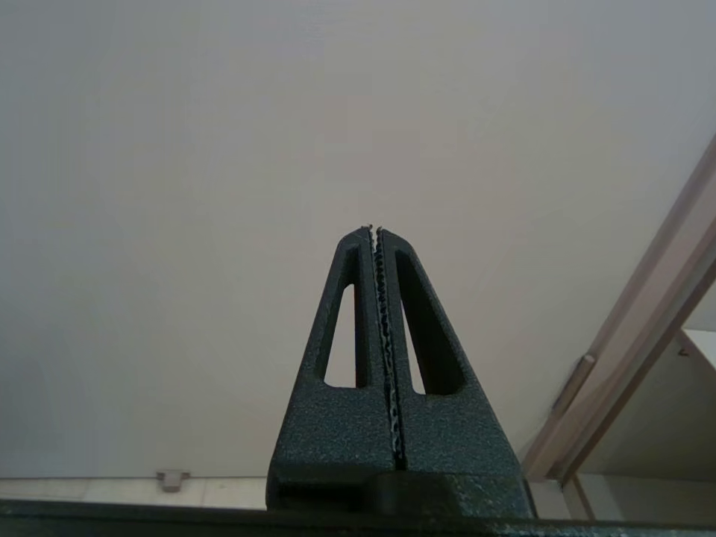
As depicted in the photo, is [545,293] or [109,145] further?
[545,293]

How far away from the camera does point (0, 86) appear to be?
41.2cm

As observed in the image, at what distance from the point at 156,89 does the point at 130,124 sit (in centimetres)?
4.5

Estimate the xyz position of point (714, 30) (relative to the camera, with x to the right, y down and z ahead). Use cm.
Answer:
(30.6, -20.4, 43.1)

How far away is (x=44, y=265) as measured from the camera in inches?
20.68

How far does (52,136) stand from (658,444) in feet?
2.96

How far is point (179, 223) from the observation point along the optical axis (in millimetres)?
507

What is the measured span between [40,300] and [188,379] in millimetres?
211

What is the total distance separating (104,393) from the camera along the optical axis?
0.66m

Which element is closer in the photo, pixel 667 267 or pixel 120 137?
pixel 120 137

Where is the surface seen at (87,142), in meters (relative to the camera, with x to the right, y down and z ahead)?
(-0.262, -0.122, 0.448)

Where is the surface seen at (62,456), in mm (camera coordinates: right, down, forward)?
(-480, 306, 744)

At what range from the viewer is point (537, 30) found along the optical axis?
0.42 m

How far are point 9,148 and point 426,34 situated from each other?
1.340 feet

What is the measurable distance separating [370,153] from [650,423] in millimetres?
584

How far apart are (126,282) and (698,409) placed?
0.78m

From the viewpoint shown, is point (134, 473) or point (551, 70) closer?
point (551, 70)

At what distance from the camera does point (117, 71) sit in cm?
41.3

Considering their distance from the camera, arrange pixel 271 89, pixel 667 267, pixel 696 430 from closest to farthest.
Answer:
pixel 271 89
pixel 667 267
pixel 696 430

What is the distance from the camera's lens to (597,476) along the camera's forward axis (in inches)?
31.85

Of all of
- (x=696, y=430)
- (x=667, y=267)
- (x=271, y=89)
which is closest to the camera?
(x=271, y=89)

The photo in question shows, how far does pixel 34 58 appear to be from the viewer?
0.40 meters

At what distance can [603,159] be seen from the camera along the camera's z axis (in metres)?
0.50
